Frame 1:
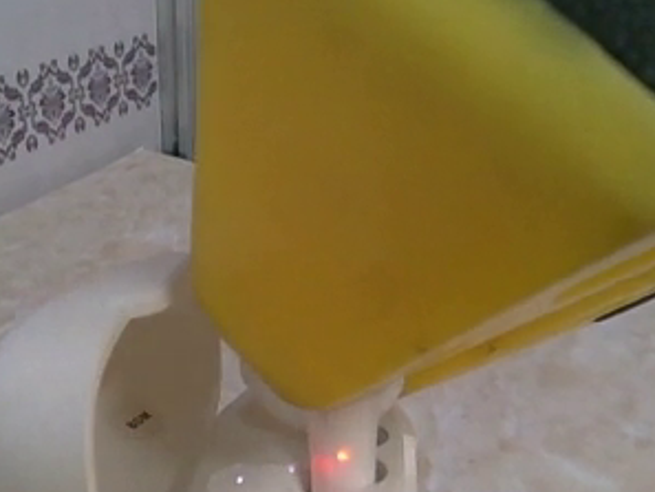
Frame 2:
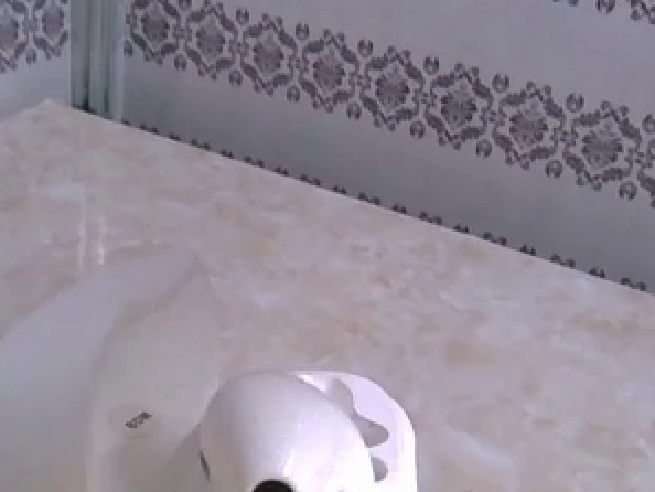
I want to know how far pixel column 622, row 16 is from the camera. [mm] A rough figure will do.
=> 663 millimeters
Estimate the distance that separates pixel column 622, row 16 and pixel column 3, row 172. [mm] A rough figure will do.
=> 481 millimeters
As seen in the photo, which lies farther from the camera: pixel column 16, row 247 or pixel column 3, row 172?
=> pixel column 3, row 172
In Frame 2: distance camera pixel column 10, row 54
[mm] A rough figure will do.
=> 765 millimeters
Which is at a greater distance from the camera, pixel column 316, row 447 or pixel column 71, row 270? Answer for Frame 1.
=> pixel column 71, row 270
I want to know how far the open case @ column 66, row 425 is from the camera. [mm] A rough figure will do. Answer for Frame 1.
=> 61 millimeters
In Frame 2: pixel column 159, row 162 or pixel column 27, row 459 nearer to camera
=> pixel column 27, row 459
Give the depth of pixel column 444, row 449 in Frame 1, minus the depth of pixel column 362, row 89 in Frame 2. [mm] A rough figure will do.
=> -301 millimeters
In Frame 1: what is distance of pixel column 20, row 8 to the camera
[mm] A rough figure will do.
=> 696 millimeters
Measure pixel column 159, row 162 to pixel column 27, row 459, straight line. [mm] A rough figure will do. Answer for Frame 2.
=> 682 millimeters
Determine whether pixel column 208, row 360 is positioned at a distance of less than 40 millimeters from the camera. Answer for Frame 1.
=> no
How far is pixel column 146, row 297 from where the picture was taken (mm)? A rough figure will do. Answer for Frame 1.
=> 75 millimeters
